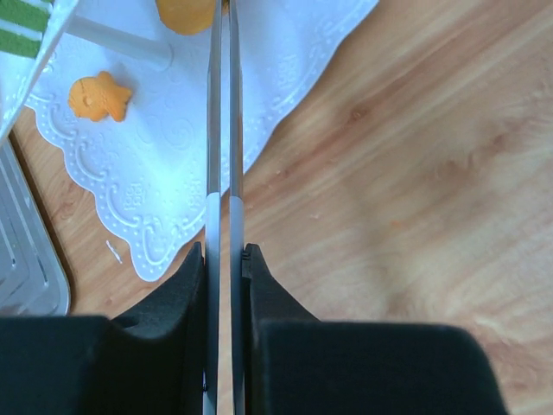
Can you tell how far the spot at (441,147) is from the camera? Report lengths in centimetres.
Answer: 19.9 cm
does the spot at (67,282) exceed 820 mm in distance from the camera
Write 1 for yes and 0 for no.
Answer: 0
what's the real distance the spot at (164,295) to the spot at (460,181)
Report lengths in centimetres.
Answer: 16.4 cm
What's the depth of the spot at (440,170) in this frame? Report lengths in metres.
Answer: 0.200 m
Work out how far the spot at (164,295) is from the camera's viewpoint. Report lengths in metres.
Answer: 0.090 m
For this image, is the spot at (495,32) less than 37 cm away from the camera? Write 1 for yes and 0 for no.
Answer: 1
